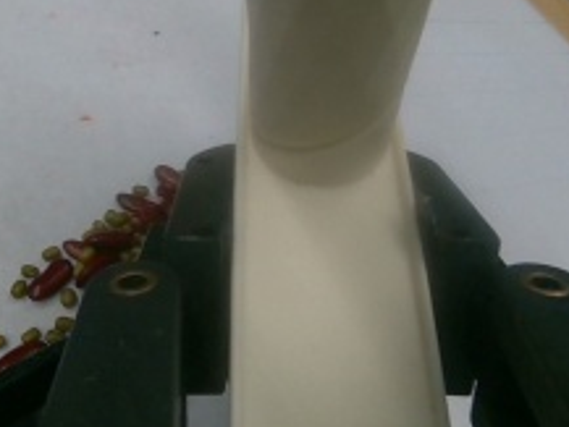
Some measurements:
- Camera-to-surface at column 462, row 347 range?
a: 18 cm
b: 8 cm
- b
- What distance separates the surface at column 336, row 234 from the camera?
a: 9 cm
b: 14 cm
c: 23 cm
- a
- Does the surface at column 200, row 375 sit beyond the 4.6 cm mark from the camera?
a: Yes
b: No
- a
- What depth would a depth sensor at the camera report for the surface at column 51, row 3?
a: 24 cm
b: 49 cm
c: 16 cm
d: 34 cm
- a
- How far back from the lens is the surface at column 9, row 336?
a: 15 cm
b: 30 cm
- a
